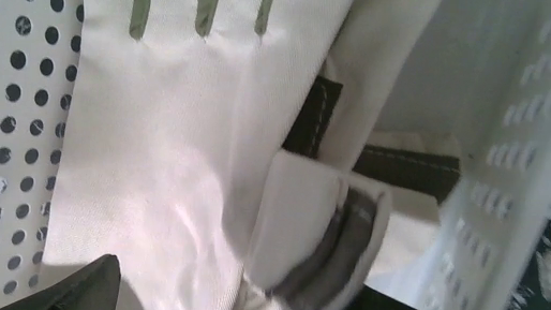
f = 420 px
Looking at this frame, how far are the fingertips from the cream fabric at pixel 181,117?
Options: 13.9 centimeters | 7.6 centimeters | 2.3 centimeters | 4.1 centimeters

7.6 centimeters

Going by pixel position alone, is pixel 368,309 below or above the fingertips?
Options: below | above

below

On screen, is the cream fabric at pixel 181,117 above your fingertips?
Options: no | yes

yes

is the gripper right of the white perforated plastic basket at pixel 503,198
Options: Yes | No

No

